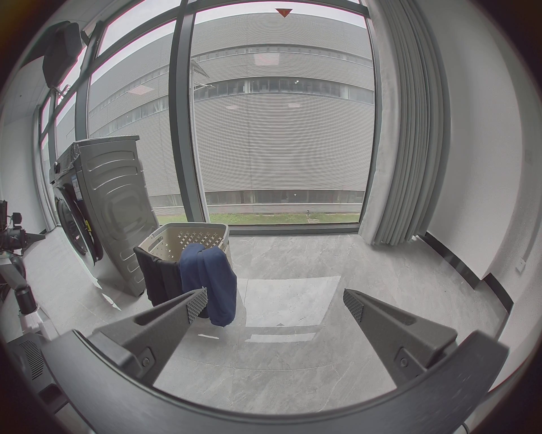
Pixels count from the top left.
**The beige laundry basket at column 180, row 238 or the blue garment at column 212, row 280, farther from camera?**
the beige laundry basket

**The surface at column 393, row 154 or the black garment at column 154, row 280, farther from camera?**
the surface at column 393, row 154

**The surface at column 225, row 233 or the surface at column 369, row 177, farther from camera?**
the surface at column 369, row 177

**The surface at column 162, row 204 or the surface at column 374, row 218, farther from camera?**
the surface at column 162, row 204

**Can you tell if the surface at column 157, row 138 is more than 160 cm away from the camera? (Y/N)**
N

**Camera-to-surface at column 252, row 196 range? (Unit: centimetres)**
116.3 cm

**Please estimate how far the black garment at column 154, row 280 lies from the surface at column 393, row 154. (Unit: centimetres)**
140.6 cm

